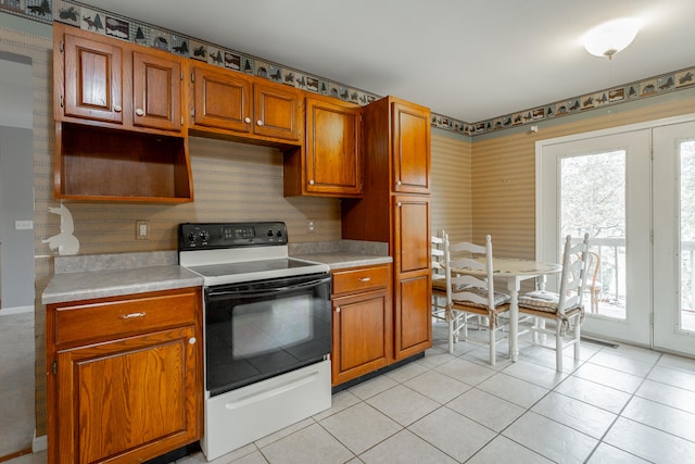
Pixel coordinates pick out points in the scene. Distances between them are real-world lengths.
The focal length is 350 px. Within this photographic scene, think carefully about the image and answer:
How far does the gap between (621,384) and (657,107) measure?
97.5 inches

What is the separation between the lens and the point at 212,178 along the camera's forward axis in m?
2.52

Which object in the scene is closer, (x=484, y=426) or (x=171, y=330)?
(x=171, y=330)

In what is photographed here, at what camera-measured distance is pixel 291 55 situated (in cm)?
272

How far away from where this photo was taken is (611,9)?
2.14 meters

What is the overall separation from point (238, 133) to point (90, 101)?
80 cm

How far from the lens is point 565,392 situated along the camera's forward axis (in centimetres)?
245

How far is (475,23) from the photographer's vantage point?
2.29 m

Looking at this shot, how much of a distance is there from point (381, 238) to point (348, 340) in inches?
33.5

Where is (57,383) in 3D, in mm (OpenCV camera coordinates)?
(-1243, 646, 1478)

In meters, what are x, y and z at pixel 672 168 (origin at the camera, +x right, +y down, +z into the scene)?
(2.90, -0.56, 3.08)

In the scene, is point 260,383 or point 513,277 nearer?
point 260,383

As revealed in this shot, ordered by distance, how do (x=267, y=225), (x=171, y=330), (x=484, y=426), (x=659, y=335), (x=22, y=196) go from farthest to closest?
(x=22, y=196) > (x=659, y=335) > (x=267, y=225) > (x=484, y=426) > (x=171, y=330)

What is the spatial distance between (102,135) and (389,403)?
8.23ft

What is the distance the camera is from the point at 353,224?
3.11 meters

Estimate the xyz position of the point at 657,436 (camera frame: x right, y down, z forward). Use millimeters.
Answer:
(1748, 1151, 1947)

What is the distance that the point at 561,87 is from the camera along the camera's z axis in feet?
11.2

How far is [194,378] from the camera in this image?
182 centimetres

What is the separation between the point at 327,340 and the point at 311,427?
0.51 meters

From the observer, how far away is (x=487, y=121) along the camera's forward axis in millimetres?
4473

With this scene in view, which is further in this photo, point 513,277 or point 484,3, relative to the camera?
point 513,277

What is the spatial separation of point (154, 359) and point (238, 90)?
5.55 feet

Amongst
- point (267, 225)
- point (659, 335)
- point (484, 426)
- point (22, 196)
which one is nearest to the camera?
point (484, 426)
